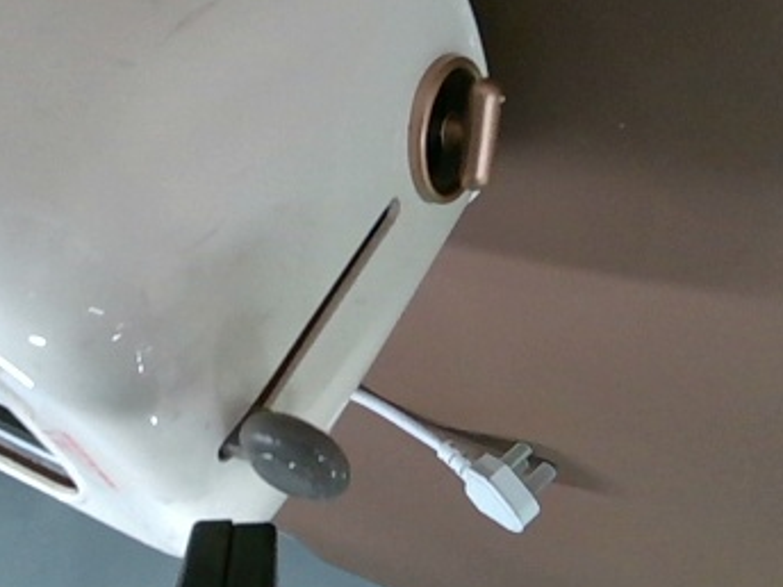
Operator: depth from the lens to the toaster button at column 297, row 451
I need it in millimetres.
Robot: Roughly 171 mm.
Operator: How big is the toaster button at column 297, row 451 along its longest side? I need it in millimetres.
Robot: Roughly 25 mm.
